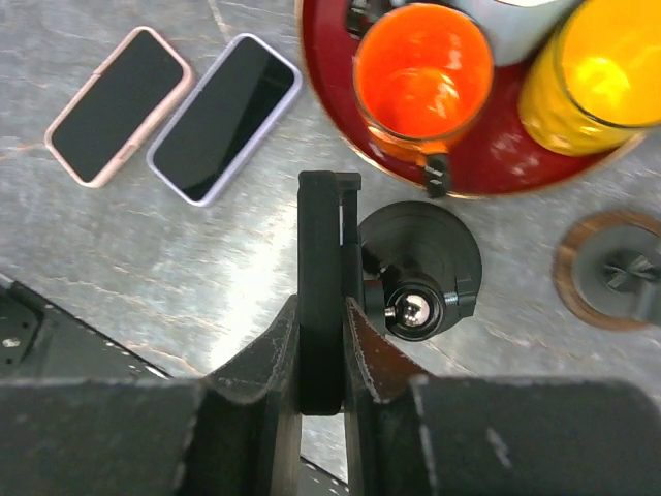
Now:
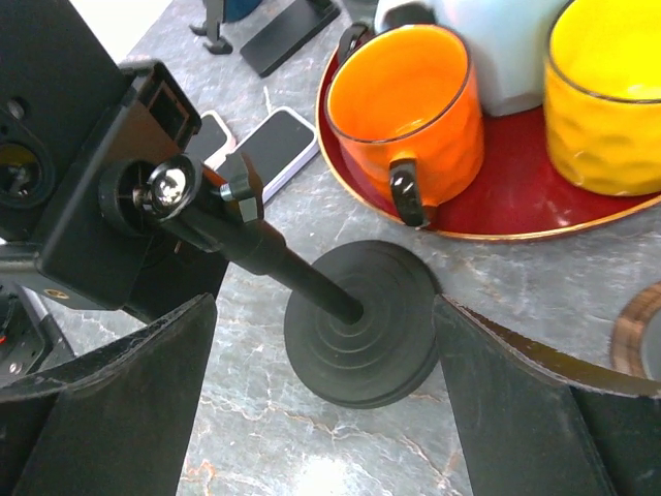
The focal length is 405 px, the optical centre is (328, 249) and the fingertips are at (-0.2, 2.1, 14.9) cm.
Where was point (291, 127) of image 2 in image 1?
[266, 62]
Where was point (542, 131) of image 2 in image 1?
[518, 90]
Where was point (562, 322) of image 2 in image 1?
[524, 250]
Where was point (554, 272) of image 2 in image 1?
[518, 212]
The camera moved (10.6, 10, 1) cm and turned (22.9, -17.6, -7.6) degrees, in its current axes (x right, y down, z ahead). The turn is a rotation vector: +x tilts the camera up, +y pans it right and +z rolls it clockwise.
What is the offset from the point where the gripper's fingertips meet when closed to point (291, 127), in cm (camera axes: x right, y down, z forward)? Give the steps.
In image 1: (266, 62)
Lens distortion: small
Corrected for the turn = (266, 62) rotated by (-22.9, 17.6, 7.6) degrees = (406, 238)
Parallax in x = 406 - 291 = 115 px
Pixels from centre = 406 - 328 = 78 px
Depth = (focal length * move right - pixels from centre * move ahead) / parallax = (405 * 10.6 - 78 * 1) / 115 = (4293 - 78) / 115 = 4215 / 115 = 36.7 cm
Right of the camera = (x - centre x) * depth / focal length = (291 - 328) * 36.7 / 405 = -3.4 cm
Down from the camera = (y - centre y) * depth / focal length = (127 - 249) * 36.7 / 405 = -11.1 cm
From the fingertips = (right, down, depth) - fingertips = (-3.4, -11.1, 36.7) - (-0.2, 2.1, 14.9) = (-3.2, -13.2, 21.8) cm
Between the fingers? no
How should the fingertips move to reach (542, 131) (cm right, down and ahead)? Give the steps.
In image 1: (518, 90)
Lens distortion: small
Corrected for the turn = (518, 90) rotated by (-22.9, 17.6, 7.6) degrees = (694, 284)
Parallax in y = 284 - 131 = 153 px
Pixels from centre = 284 - 249 = 35 px
Depth = (focal length * move down - pixels from centre * move ahead) / parallax = (405 * 10 - 35 * 1) / 153 = (4050 - 35) / 153 = 4015 / 153 = 26.2 cm
Right of the camera: about 14.0 cm
Down from the camera: about -7.7 cm
From the fingertips = (right, down, depth) - fingertips = (14.0, -7.7, 26.2) - (-0.2, 2.1, 14.9) = (14.2, -9.8, 11.3) cm
Between the fingers? no
